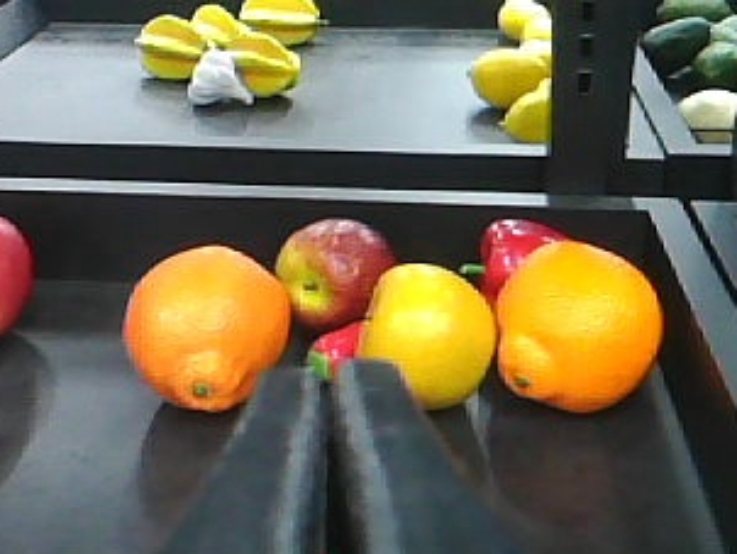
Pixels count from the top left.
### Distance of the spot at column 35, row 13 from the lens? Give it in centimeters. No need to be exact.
160 cm

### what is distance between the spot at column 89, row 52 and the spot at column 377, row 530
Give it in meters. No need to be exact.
1.47 m

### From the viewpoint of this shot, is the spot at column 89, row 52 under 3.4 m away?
yep

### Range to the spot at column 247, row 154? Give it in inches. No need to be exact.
37 in

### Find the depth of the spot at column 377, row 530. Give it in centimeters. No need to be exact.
9 cm

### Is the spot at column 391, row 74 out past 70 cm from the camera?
yep

